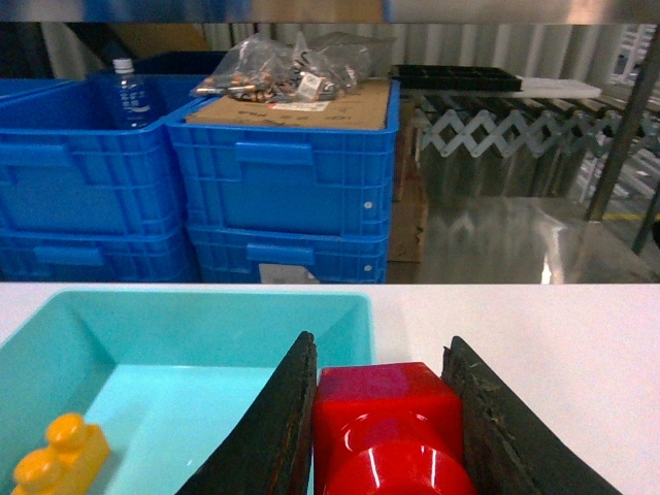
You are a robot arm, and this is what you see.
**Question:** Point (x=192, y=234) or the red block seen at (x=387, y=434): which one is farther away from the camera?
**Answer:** Point (x=192, y=234) is the more distant one.

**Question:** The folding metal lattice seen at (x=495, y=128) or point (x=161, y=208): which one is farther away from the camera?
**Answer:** The folding metal lattice seen at (x=495, y=128) is the more distant one.

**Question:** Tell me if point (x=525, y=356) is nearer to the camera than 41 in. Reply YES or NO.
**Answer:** YES.

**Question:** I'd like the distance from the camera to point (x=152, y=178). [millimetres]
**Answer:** 572 mm.

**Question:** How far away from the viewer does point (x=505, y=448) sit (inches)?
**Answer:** Estimated at 2.7 in.

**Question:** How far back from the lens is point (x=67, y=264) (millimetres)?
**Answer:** 639 mm from the camera.

